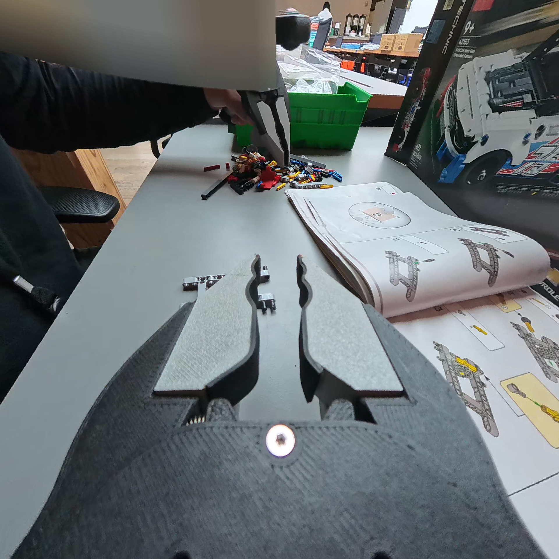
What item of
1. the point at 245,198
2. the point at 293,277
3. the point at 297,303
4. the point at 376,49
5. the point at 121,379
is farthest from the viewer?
the point at 376,49

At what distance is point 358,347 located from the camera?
7.6 cm

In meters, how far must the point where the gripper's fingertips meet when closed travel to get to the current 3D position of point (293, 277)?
0.101

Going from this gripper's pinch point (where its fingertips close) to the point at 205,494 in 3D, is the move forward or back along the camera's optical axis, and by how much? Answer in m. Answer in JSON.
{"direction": "back", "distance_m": 0.110}

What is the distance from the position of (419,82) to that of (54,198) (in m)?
0.648

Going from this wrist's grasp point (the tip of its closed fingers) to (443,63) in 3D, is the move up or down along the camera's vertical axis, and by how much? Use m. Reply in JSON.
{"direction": "up", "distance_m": 0.338}

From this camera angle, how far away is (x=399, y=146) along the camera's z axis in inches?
19.44

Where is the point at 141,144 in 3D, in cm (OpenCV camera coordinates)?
(-149.4, -145.9, 254.1)

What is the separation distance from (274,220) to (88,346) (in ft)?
0.796

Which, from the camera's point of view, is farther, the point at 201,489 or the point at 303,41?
the point at 303,41

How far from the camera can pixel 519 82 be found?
0.274m

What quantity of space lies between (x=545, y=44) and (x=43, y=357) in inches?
22.05

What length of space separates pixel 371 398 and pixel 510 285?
25.9cm

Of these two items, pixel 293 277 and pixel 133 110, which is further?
pixel 133 110

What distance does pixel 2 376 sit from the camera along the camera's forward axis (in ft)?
0.612

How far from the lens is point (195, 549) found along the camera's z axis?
0.037 m

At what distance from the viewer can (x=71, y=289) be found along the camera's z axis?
0.259 m

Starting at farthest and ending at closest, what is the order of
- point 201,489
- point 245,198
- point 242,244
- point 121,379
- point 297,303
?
point 245,198 → point 242,244 → point 297,303 → point 121,379 → point 201,489

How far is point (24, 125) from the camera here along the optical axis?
341 millimetres

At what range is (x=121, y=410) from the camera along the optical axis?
0.059 metres

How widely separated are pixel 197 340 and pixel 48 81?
0.501m

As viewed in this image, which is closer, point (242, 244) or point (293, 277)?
point (293, 277)

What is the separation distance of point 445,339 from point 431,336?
0.037 ft

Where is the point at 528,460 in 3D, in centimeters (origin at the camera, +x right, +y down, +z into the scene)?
(15.3, 11.1, 14.4)

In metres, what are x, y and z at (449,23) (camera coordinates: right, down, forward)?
(0.263, -0.395, 0.362)

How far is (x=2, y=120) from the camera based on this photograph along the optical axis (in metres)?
0.321

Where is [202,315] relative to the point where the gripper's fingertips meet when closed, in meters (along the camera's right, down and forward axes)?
(-0.029, 0.028, -0.065)
